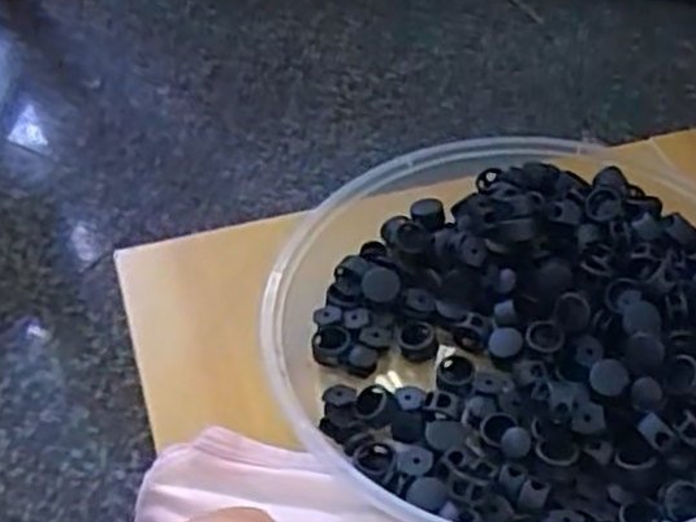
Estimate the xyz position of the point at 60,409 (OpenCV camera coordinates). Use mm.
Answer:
(-297, 165, 1017)

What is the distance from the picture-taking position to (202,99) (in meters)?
1.366

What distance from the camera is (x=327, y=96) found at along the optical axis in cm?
139.7

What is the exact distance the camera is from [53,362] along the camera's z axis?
3.494 ft

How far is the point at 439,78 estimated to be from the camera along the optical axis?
1.478 meters

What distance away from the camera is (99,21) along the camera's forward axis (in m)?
1.537

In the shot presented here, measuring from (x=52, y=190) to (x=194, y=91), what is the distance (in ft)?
0.834

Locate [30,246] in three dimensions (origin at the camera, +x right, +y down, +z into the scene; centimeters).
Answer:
(-37.3, -1.1, 118.8)

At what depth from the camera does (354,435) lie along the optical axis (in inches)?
13.81

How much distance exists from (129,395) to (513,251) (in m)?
0.713

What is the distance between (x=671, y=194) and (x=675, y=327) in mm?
108

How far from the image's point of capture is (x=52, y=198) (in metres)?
1.249

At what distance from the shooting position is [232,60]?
1471mm

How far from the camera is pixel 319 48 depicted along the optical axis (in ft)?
4.954

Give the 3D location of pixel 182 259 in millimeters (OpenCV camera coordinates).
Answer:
(-74, 1, 449)
